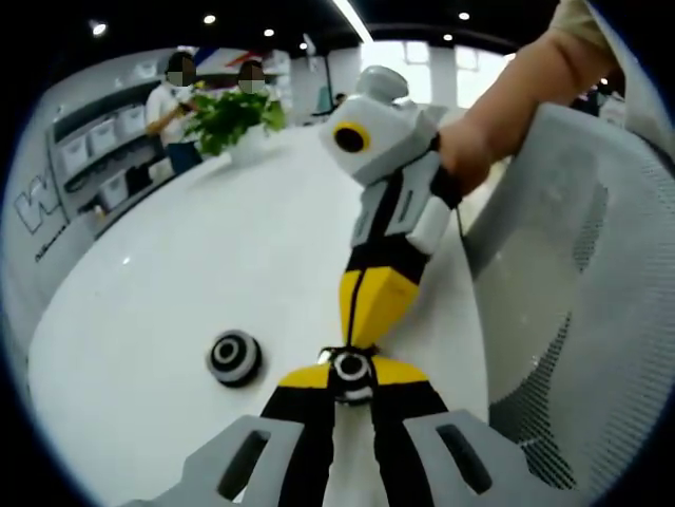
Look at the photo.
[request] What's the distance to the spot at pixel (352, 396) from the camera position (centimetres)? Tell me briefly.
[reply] The spot at pixel (352, 396) sits about 11 cm away.
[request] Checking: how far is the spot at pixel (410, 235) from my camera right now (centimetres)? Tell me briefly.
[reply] The depth is 12 cm.
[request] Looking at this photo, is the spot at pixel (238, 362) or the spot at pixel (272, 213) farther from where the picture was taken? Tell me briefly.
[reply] The farther one is the spot at pixel (272, 213).
